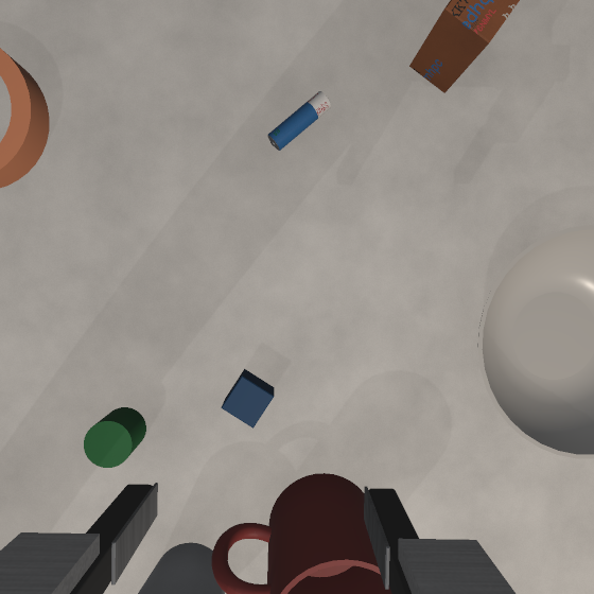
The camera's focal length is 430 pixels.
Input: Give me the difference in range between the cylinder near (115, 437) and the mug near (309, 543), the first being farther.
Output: 0.043 m.
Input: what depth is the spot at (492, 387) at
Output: 0.304 m.
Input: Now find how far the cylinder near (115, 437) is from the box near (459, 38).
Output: 0.344 m.
